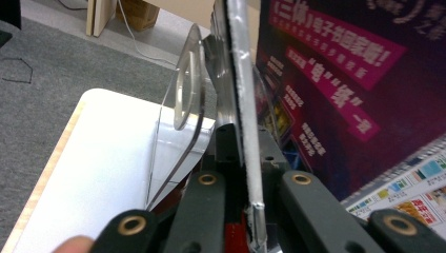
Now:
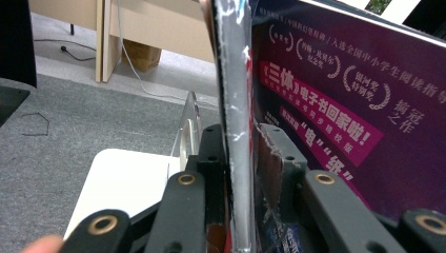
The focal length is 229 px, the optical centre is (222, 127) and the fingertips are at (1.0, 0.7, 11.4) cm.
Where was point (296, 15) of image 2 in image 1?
out of view
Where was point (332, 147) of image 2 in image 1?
[342, 76]
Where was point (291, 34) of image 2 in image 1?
out of view
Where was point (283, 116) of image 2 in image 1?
[289, 57]
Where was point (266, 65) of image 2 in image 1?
[277, 0]
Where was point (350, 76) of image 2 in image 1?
out of view
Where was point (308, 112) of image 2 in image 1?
[319, 45]
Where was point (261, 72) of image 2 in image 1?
[270, 9]
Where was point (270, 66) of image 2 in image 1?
[282, 1]
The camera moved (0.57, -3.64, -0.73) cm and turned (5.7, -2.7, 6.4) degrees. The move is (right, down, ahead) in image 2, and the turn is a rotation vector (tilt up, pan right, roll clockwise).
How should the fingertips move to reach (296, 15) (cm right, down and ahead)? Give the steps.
Match in image 1: out of view, so can't triangulate
Estimated depth: about 14.7 cm
Right of the camera = (x - centre x) * depth / focal length = (296 - 222) * 14.7 / 229 = 4.8 cm
Down from the camera = (y - centre y) * depth / focal length = (15 - 127) * 14.7 / 229 = -7.2 cm
From the fingertips = (right, down, depth) - fingertips = (4.8, -7.2, 14.7) - (1.0, 0.7, 11.4) = (3.8, -7.9, 3.3) cm
Between the fingers? no
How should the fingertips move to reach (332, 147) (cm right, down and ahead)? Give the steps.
Match in image 1: (342, 76)
Lens distortion: small
Corrected for the turn = (342, 76) rotated by (-5.7, 2.7, -6.4) degrees = (348, 85)
Disparity in y = 85 - 147 = -62 px
Pixels from centre = 85 - 127 = -42 px
Depth = (focal length * move down - pixels from centre * move ahead) / disparity = (229 * (-3.64) - (-42) * (-0.73)) / (-62) = (-833.56 - 30.66) / (-62) = -864.22 / (-62) = 13.9 cm
Right of the camera = (x - centre x) * depth / focal length = (332 - 222) * 13.9 / 229 = 6.7 cm
Down from the camera = (y - centre y) * depth / focal length = (147 - 127) * 13.9 / 229 = 1.2 cm
From the fingertips = (right, down, depth) - fingertips = (6.7, 1.2, 13.9) - (1.0, 0.7, 11.4) = (5.7, 0.5, 2.5) cm
Between the fingers? no
